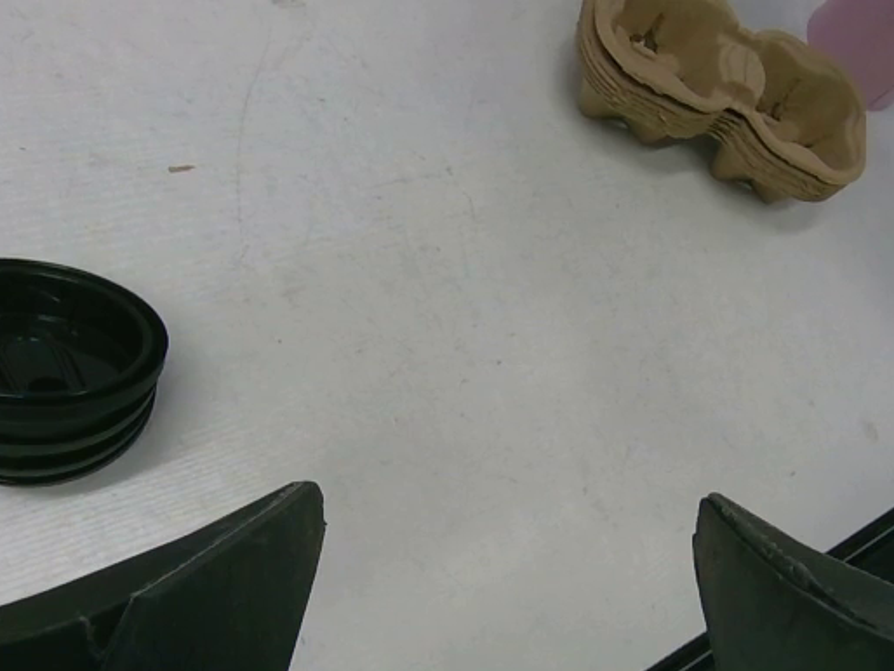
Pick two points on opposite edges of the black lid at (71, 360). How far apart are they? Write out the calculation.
True size ~ 8.7 cm
Edges: (71, 270), (71, 478)
Size in pixels = 478 - 270 = 208 px
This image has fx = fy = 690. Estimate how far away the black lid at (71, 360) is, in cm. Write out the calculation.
Depth = focal length * true size / size in pixels = 690 * 8.7 / 208 = 28.9 cm
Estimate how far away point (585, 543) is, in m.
0.391
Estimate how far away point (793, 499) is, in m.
0.457
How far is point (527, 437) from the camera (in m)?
0.393
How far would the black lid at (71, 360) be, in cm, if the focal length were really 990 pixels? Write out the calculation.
Depth = focal length * true size / size in pixels = 990 * 8.7 / 208 = 41.4 cm
